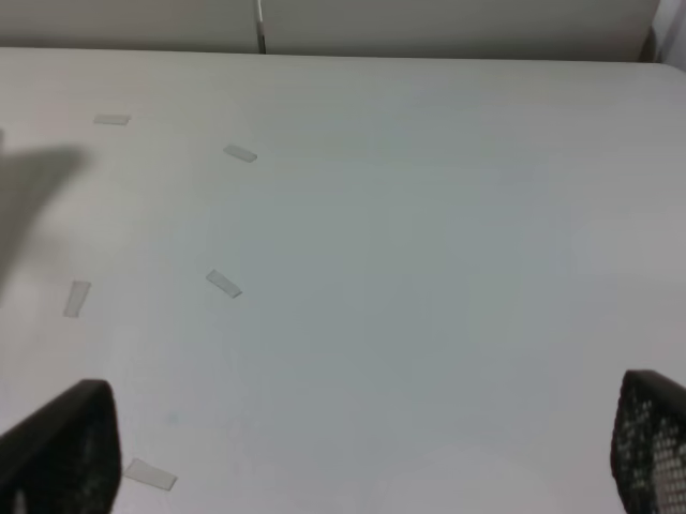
Range to the spot at column 242, row 498? In mm, please. -> 374
camera to the spot at column 532, row 44 distance pls
In mm, please. -> 686
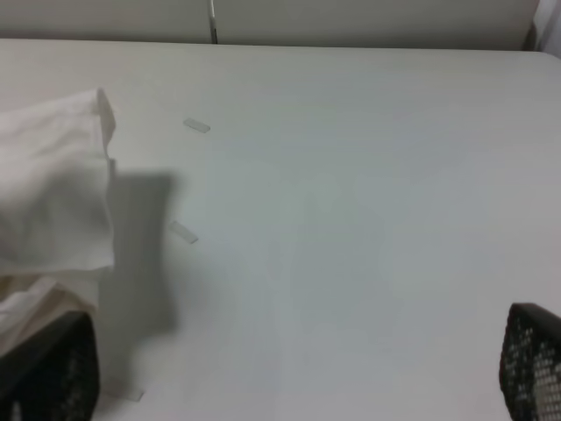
Range to the spot at column 229, row 41? In mm, please. -> 688
camera to the spot at column 140, row 108 distance pls
In mm, please. -> 580
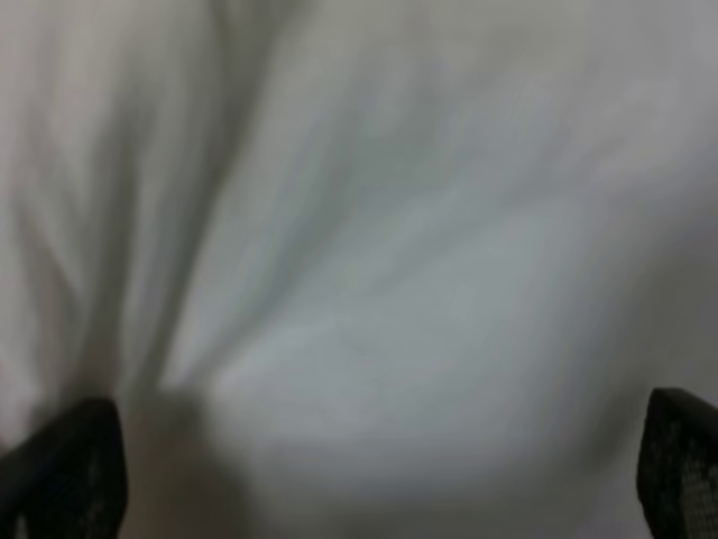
Range to the spot at column 508, row 279? In mm, please. -> 179
camera to the spot at column 543, row 245 distance pls
In mm, please. -> 179
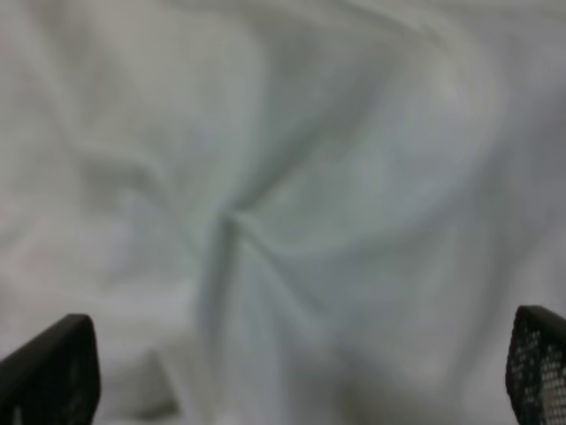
Range to the spot at column 19, row 105? In mm, please. -> 270
camera to the spot at column 475, row 344 distance pls
In mm, please. -> 217
